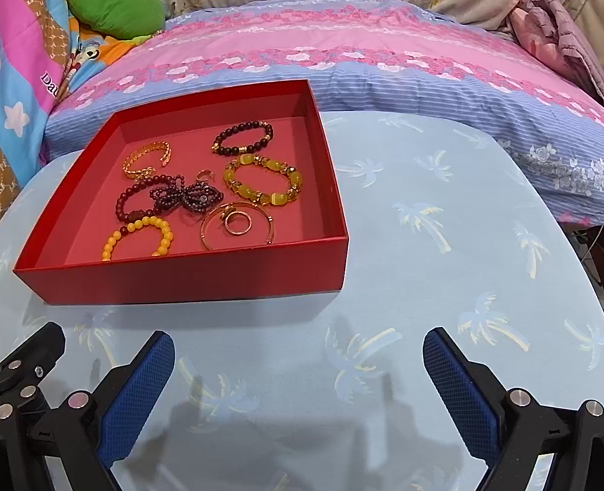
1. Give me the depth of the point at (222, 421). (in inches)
Looks like 5.6 inches.
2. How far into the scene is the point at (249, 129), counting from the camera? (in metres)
0.326 metres, roughly.
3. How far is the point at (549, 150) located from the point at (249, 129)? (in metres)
About 0.445 metres apart.
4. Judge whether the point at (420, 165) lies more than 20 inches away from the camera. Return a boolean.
false
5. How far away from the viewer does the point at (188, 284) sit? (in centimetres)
It's 17.3 centimetres away.
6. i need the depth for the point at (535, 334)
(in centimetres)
Around 15.9 centimetres.
